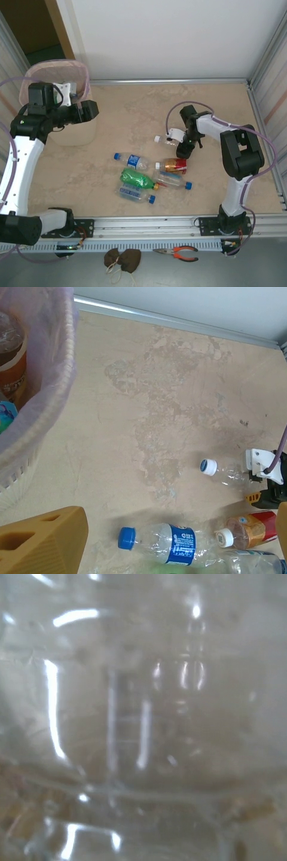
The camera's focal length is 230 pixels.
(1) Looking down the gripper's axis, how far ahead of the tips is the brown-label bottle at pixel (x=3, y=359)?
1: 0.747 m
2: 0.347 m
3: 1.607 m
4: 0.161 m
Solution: 4
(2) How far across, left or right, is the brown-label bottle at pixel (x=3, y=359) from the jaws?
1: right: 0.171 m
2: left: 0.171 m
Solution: 2
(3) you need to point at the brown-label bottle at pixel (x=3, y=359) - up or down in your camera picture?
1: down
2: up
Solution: 2
